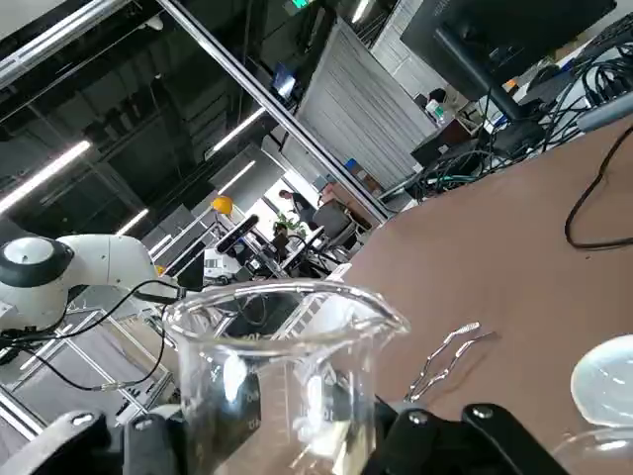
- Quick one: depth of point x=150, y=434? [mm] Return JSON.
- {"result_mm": 104}
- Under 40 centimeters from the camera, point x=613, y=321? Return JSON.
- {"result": true}
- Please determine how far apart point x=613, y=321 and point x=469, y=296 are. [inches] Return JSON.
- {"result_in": 8.1}
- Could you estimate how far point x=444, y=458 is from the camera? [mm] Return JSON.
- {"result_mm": 101}
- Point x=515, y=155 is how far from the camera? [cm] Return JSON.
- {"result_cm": 79.8}
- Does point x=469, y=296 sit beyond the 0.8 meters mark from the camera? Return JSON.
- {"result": false}
